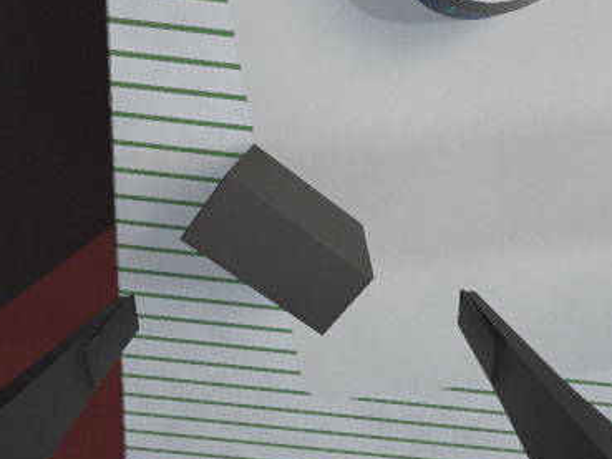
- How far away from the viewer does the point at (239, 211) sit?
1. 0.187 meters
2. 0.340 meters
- 1
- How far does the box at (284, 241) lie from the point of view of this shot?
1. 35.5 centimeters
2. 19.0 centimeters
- 2
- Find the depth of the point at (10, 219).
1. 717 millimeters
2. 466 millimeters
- 1
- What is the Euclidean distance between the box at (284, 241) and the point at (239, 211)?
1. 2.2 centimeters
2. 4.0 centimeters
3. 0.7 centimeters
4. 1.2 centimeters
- 1
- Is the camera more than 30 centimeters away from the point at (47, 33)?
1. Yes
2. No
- 1
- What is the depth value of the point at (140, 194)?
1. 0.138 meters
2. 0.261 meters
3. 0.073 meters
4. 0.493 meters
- 2
